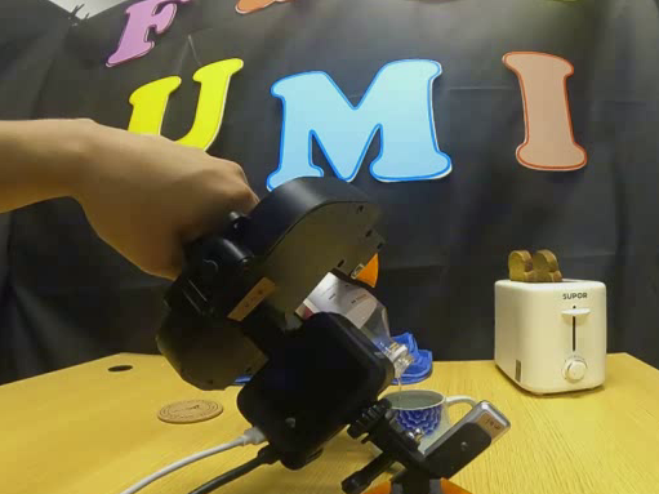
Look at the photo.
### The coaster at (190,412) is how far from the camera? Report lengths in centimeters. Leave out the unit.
47.7

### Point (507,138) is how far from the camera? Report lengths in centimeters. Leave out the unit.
71.2

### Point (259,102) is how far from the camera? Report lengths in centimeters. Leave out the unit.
82.7

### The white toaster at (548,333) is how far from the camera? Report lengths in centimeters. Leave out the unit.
44.8

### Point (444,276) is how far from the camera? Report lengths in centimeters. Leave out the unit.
71.4

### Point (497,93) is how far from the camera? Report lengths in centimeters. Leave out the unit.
72.6

